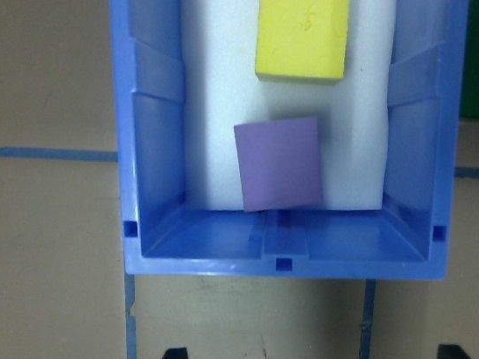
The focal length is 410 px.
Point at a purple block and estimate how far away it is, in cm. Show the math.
Position in the image: (277, 151)
Opposite edges: (275, 121), (284, 207)
Apparent size = sqrt((284 - 275)^2 + (207 - 121)^2) = 86 px
Physical size ≈ 6.2 cm
Depth = focal length * physical size / apparent size = 410 * 6.2 / 86 = 29.6 cm
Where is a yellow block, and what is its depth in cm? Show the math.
Position in the image: (302, 32)
Opposite edges: (257, 34), (345, 40)
Apparent size = sqrt((345 - 257)^2 + (40 - 34)^2) = 88 px
Physical size ≈ 5.9 cm
Depth = focal length * physical size / apparent size = 410 * 5.9 / 88 = 27.5 cm
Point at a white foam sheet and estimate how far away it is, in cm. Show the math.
Position in the image: (226, 94)
Opposite edges: (186, 105), (385, 105)
Apparent size = 385 - 186 = 199 px
Physical size ≈ 16.4 cm
Depth = focal length * physical size / apparent size = 410 * 16.4 / 199 = 33.8 cm
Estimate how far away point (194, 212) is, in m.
0.350
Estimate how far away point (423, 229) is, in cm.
25.8
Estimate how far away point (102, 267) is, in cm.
40.0
